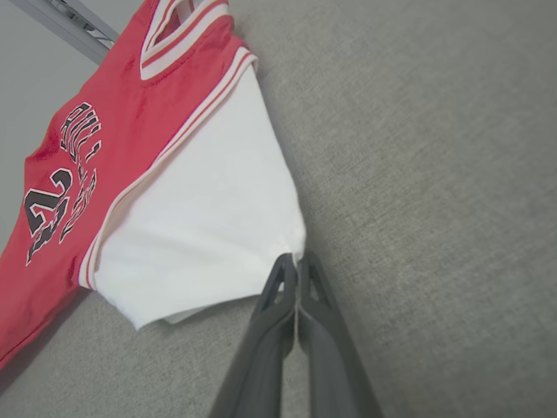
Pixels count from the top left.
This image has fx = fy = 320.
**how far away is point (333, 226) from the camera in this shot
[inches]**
4.3 inches.

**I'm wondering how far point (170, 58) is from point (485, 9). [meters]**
0.173 meters.

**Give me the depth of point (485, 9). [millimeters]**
104 millimeters.

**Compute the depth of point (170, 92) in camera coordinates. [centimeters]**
20.1 centimeters.

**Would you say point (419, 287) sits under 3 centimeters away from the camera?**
No.

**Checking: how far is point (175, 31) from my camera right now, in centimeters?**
20.8 centimeters.

